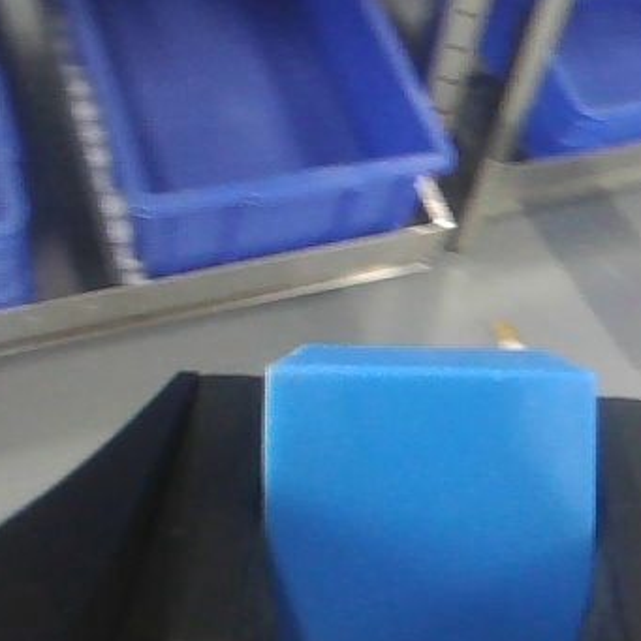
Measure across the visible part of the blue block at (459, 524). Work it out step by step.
True size ≈ 3.4 cm
Endpoints: (266, 523), (593, 526)
Size in pixels = √((593 − 266)² + (526 − 523)²) = 327 px
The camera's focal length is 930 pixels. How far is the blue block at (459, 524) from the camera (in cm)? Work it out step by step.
Distance = focal length × true size / size in pixels = 930 × 3.4 / 327 = 9.7 cm
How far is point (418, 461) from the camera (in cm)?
9.6
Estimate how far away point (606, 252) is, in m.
1.202
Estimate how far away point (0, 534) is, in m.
0.083
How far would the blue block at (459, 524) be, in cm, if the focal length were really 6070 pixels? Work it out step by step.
Distance = focal length × true size / size in pixels = 6070 × 3.4 / 327 = 63.1 cm
